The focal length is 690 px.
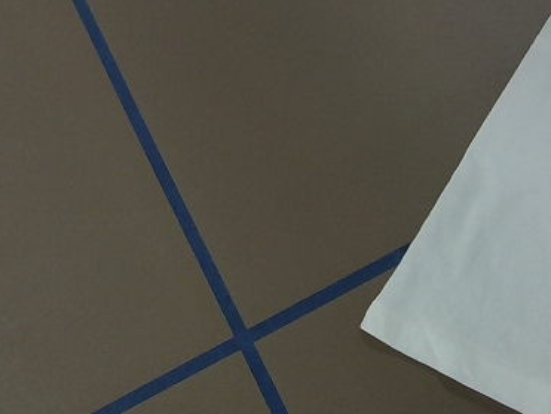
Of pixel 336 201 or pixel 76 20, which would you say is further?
pixel 76 20

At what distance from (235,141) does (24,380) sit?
0.746ft

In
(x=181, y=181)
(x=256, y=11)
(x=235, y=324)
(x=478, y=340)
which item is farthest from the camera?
(x=256, y=11)

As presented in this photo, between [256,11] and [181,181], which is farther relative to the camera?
[256,11]

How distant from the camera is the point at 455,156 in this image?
47.9 cm

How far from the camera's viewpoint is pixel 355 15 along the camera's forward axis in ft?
1.736

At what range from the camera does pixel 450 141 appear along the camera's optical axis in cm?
48.2

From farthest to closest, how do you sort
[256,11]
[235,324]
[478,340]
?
[256,11], [235,324], [478,340]

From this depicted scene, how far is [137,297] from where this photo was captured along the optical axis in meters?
0.486

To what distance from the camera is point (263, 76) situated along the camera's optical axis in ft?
1.728

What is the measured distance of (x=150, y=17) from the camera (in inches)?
22.18

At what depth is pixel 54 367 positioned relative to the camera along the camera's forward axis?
1.575 feet

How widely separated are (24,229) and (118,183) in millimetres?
79

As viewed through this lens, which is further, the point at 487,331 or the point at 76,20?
the point at 76,20

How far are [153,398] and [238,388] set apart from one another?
0.193 feet

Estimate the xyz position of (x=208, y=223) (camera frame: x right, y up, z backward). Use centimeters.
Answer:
(-4.8, -1.2, -49.5)

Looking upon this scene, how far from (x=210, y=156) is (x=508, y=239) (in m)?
0.218

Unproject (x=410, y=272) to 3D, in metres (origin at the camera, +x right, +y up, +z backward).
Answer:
(0.090, -0.043, -0.457)

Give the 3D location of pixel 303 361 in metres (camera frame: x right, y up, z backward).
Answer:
(0.019, -0.102, -0.450)

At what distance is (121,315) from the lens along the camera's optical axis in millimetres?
484

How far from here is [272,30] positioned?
539mm

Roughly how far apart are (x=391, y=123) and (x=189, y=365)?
220 millimetres

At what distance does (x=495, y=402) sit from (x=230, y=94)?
0.287 meters
